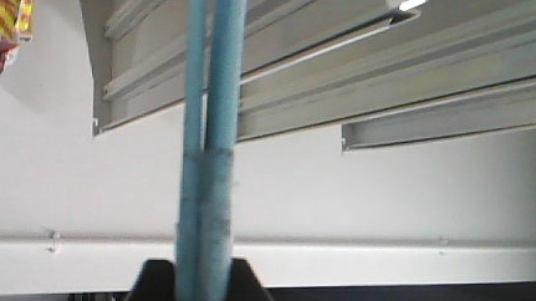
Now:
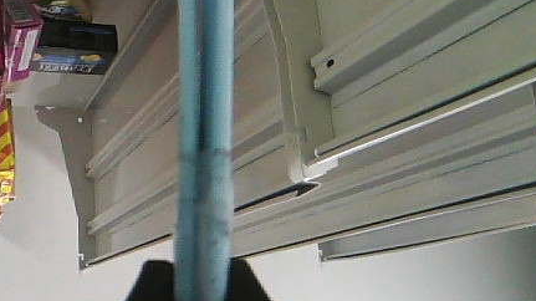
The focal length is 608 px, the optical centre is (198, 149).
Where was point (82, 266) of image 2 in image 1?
[96, 132]
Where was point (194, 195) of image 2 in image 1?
moved
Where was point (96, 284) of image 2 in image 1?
[109, 152]
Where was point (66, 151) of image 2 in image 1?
[84, 6]
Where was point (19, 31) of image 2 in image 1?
out of view
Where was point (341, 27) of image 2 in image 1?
out of view
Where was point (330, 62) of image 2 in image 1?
out of view
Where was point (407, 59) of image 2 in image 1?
out of view
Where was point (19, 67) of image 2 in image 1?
out of view
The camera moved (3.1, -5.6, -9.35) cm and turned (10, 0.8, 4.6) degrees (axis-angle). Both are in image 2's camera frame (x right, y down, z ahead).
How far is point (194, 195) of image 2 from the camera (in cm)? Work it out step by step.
Match in image 1: it moved, so can't triangulate
Depth ≈ 9.8 cm
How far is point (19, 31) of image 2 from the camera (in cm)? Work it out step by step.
Match in image 1: out of view, so can't triangulate
Depth ≈ 62.0 cm
